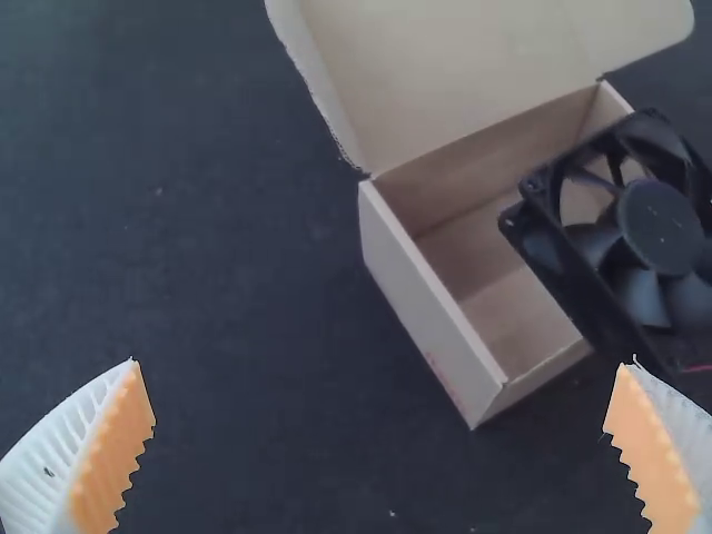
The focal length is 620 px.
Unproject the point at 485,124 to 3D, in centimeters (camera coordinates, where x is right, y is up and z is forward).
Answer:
(5.7, 8.5, 32.9)

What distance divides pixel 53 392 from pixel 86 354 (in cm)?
3.6

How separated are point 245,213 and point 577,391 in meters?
0.247

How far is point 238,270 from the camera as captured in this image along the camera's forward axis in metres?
0.388

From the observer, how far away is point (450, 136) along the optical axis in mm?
323

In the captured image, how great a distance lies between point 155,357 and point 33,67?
0.361 metres

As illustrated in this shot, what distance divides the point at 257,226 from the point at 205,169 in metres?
0.067

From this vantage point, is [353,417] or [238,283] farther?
[238,283]

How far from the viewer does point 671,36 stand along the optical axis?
295 mm

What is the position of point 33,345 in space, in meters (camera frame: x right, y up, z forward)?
(-0.243, -0.047, 0.359)

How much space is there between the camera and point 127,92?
0.462m

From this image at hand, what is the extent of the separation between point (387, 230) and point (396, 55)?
9.6 cm

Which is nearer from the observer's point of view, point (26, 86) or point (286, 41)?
point (286, 41)

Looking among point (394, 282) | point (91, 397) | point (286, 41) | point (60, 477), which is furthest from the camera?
point (394, 282)

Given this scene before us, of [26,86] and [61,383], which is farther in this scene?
[26,86]

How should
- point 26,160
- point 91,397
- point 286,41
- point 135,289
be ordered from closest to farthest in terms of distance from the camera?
1. point 91,397
2. point 286,41
3. point 135,289
4. point 26,160

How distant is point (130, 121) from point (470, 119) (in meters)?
0.284

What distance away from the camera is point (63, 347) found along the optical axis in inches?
14.15

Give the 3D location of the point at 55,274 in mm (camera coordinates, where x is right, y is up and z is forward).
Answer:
(-237, 3, 383)

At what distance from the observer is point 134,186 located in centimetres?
41.8

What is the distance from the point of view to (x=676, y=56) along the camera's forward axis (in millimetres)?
502

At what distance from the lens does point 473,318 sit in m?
0.375

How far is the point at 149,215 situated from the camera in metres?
0.406
